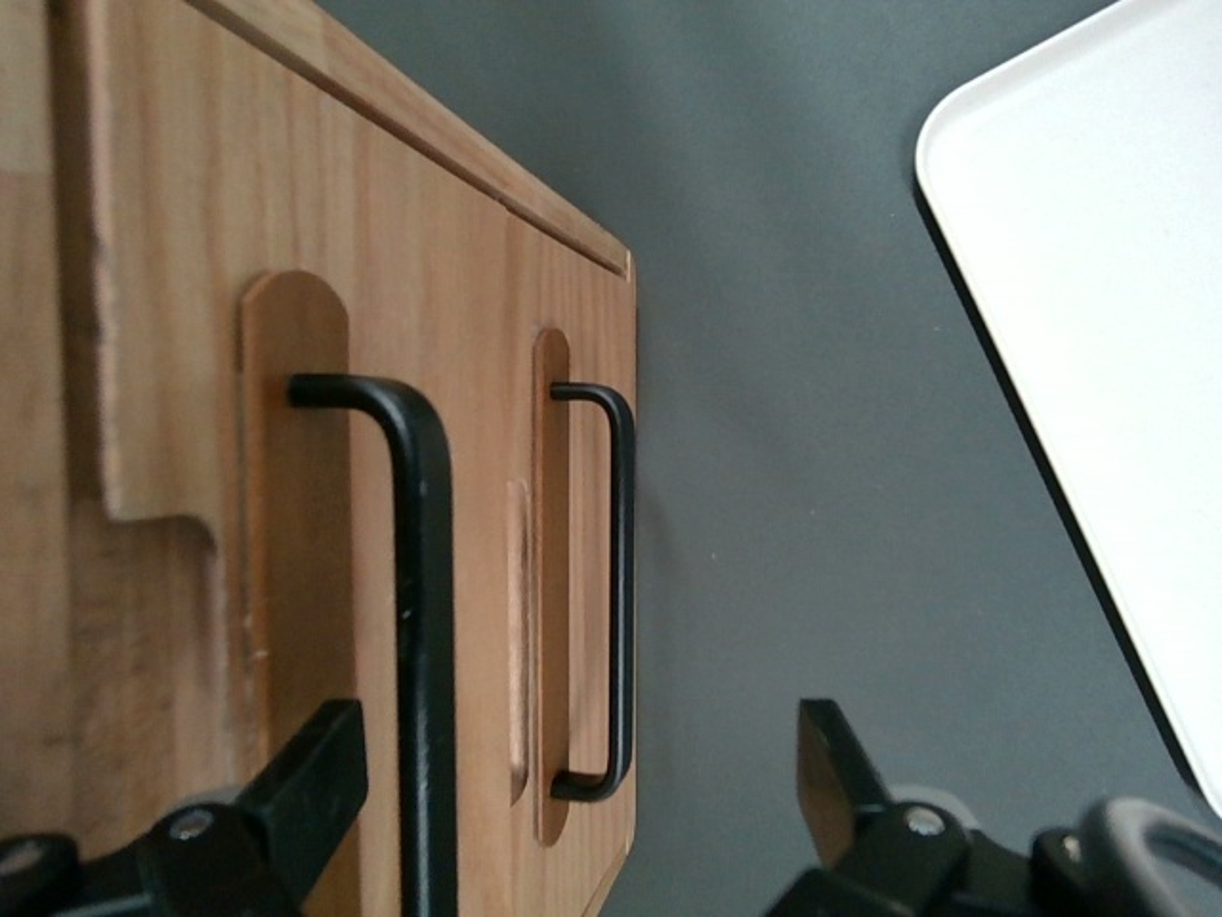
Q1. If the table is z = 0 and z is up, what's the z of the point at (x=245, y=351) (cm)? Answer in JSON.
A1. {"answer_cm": 29.4}

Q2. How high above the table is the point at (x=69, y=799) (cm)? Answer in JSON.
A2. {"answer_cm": 33.0}

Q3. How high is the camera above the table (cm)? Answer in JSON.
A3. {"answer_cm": 40.8}

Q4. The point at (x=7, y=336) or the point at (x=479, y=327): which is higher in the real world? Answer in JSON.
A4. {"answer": "point at (x=7, y=336)"}

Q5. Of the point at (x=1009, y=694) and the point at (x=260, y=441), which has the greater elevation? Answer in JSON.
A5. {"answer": "point at (x=260, y=441)"}

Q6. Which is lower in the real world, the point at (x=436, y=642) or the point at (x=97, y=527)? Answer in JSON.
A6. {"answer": "point at (x=436, y=642)"}

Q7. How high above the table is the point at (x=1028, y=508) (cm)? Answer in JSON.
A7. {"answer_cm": 0.0}

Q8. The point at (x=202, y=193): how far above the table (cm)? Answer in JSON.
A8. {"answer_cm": 30.1}

